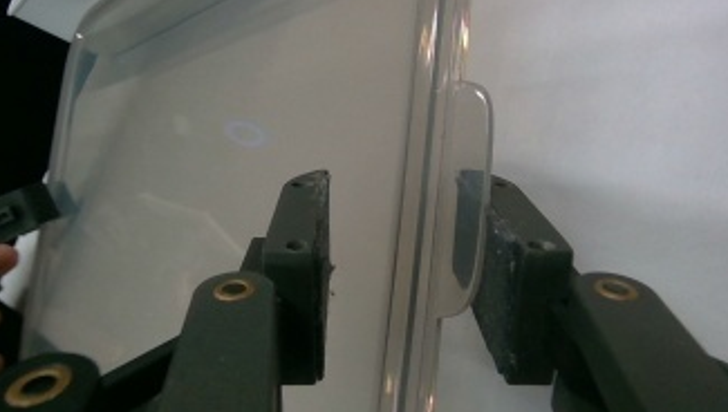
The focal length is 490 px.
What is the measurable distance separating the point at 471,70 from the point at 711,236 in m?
0.07

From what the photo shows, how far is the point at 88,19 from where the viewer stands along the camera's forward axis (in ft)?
1.09

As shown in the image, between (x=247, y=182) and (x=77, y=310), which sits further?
(x=77, y=310)

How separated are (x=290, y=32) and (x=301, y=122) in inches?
2.03

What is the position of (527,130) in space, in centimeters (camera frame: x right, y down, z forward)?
(3.6, -1.6, 10.6)

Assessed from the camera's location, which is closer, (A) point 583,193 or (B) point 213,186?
(A) point 583,193

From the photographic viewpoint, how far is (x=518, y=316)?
0.07 metres

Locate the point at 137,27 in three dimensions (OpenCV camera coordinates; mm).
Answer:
(-159, -125, 334)

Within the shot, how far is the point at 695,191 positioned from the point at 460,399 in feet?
0.19

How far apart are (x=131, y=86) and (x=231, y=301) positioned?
0.34 metres

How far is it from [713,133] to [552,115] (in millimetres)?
32

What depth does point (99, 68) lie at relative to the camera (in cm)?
41.9

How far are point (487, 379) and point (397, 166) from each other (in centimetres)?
7.3

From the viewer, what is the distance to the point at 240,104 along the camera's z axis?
23.5cm

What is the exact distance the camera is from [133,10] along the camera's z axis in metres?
0.31

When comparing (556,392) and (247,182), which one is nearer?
(556,392)

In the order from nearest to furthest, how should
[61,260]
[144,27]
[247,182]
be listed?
[247,182]
[144,27]
[61,260]

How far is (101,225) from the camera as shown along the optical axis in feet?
1.07

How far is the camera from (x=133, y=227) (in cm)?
29.0

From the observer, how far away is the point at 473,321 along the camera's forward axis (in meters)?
0.10

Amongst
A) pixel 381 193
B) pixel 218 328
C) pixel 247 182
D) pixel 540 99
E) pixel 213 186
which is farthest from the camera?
pixel 213 186

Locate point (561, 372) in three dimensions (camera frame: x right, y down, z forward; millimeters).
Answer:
(30, 25, 74)

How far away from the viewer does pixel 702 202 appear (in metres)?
0.09
